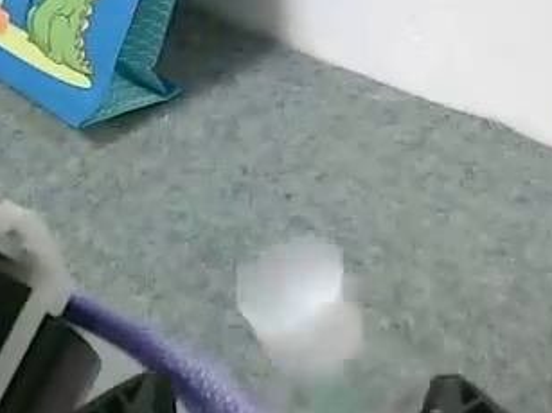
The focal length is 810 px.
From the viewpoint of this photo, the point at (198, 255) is 443 millimetres away.
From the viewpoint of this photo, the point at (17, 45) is 571 millimetres away.
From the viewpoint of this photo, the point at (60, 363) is 146 millimetres away.
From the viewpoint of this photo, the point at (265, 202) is 472 millimetres away.
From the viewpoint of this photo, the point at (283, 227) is 454 millimetres away.
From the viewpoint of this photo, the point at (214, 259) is 440 millimetres away.
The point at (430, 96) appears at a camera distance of 533 millimetres.
